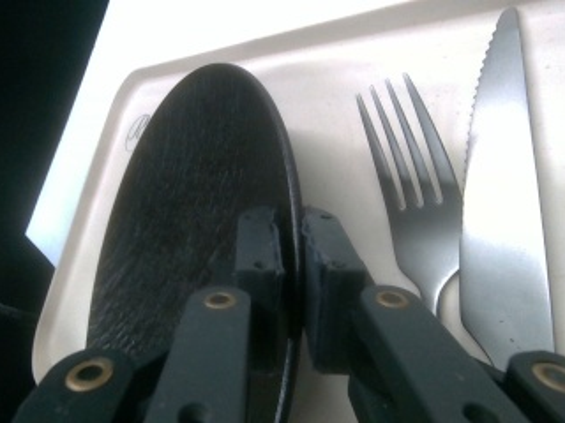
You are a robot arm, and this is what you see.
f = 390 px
**Question:** the plate near [186, 203] or the serrated knife near [504, 203] nearer to camera
**Answer:** The serrated knife

**Question:** the spot at pixel [76, 281] or the steel fork near [415, 203] nearer to camera
**Answer:** The steel fork near [415, 203]

**Question:** the spot at pixel [497, 353] or the spot at pixel [158, 230] nearer to camera
**Answer:** The spot at pixel [497, 353]

**Question:** the spot at pixel [435, 333] or the spot at pixel [551, 27] nearer to camera
**Answer:** The spot at pixel [435, 333]

**Question:** Tell me how far into the scene the spot at pixel [557, 99] sits, measured from the camera.
**Answer:** 4.4 inches

